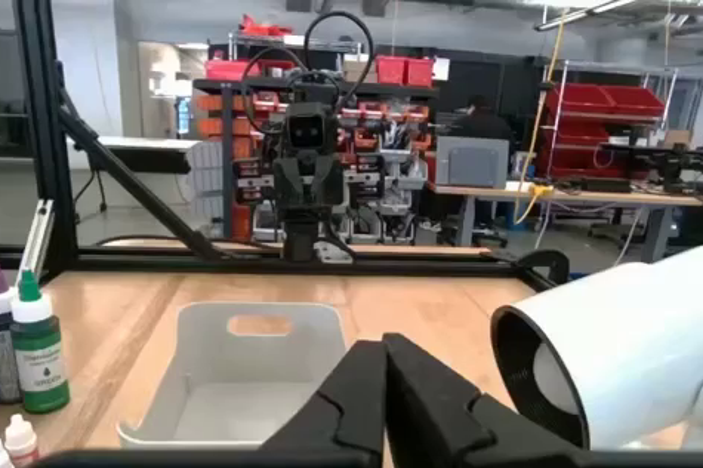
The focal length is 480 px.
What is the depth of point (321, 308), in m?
0.422
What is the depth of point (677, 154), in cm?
312.9
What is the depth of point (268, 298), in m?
0.661
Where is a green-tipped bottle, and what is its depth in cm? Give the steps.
Location: (34, 328)
Edges: (26, 270), (47, 410)
Apparent span = sqrt((47 - 26)^2 + (410 - 270)^2) = 142 px
Physical span ≈ 11.7 cm
Depth = focal length * physical span / apparent span = 480 * 11.7 / 142 = 39.5 cm
